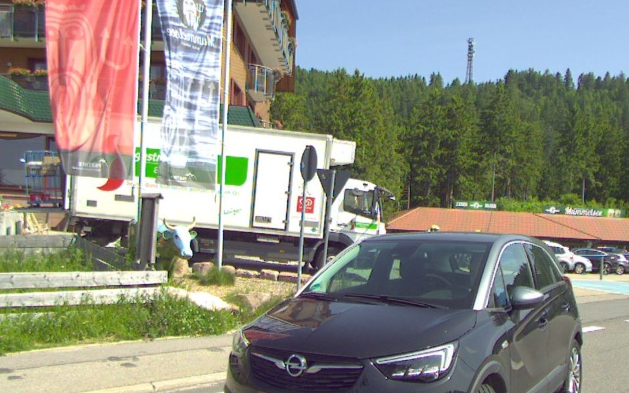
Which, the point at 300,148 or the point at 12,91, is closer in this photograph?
the point at 300,148

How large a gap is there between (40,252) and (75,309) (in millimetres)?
2644

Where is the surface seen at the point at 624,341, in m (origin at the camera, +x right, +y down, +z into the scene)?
(4.81, 2.17, 10.07)

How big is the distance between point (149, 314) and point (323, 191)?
19.1 ft

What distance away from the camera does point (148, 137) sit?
16.6 metres

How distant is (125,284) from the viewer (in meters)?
8.85

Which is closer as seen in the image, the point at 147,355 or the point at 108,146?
the point at 147,355

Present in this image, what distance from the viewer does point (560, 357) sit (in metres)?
6.03

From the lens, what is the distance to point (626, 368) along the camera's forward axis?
26.1 ft

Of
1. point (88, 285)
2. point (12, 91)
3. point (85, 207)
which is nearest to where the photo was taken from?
point (88, 285)

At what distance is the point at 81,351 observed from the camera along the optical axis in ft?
24.4

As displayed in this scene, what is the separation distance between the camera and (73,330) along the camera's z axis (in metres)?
8.12

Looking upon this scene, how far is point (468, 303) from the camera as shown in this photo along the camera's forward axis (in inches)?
169

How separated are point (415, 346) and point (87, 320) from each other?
6.00 meters

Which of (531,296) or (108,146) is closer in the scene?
(531,296)

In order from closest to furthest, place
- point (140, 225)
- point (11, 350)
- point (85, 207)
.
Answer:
point (11, 350) → point (140, 225) → point (85, 207)

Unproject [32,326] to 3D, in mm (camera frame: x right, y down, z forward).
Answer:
(-3532, 1564, 7884)

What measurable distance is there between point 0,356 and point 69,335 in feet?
3.77

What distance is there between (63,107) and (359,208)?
32.2 ft

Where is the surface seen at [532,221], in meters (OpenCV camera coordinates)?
(26.26, 3.04, 79.35)

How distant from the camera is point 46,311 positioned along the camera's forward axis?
8140mm

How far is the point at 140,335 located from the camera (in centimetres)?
842

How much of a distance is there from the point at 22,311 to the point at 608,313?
37.4ft
